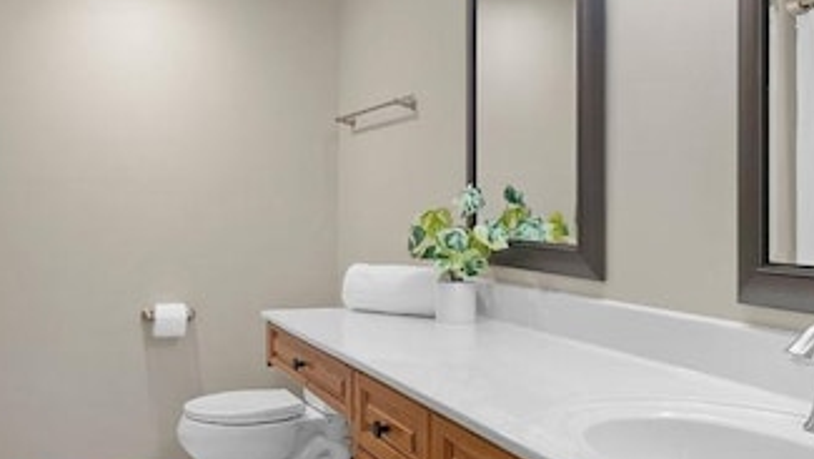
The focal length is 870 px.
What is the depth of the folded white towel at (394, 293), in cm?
255.7
